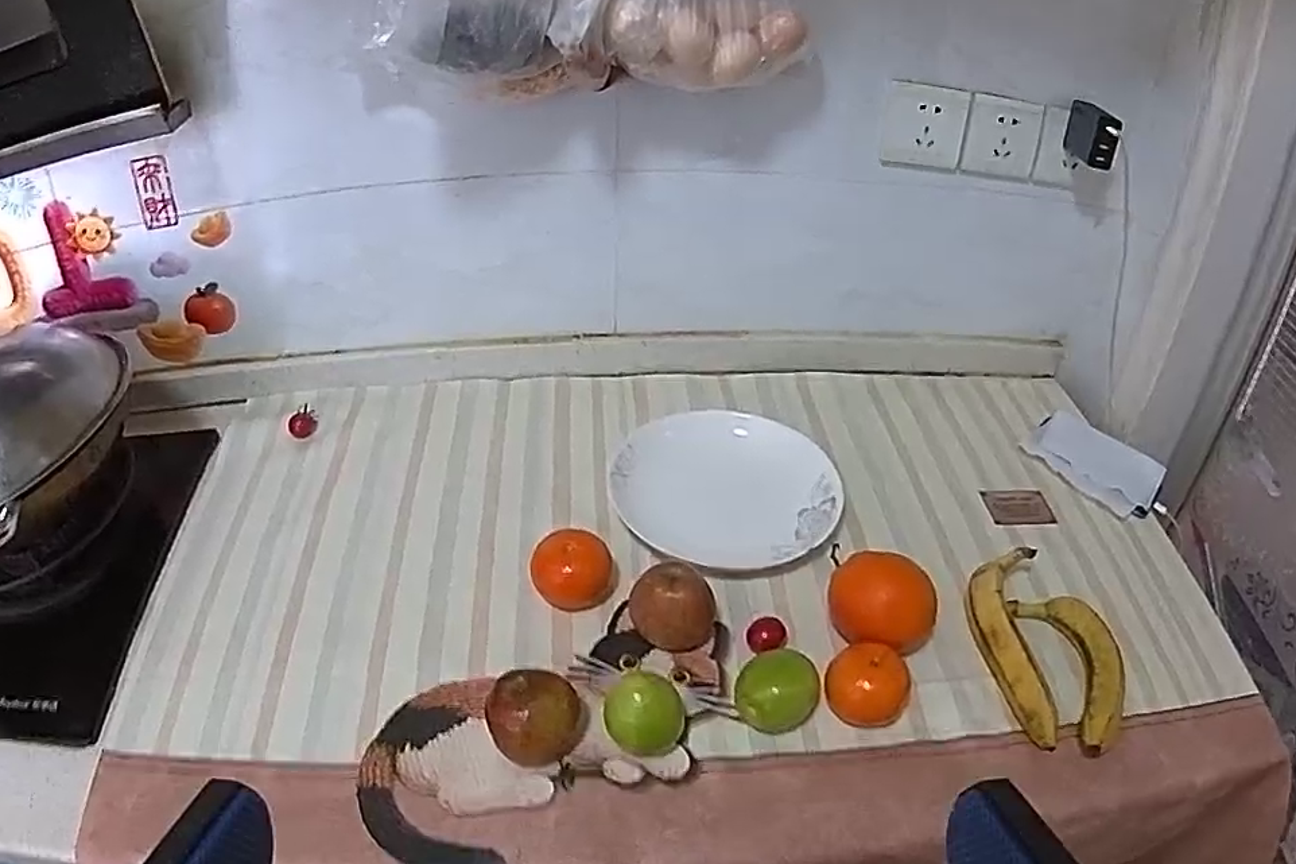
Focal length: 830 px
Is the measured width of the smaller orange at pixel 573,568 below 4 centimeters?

nope

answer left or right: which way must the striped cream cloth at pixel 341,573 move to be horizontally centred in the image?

right

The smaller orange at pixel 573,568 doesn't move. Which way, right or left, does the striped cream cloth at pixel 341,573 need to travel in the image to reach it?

right

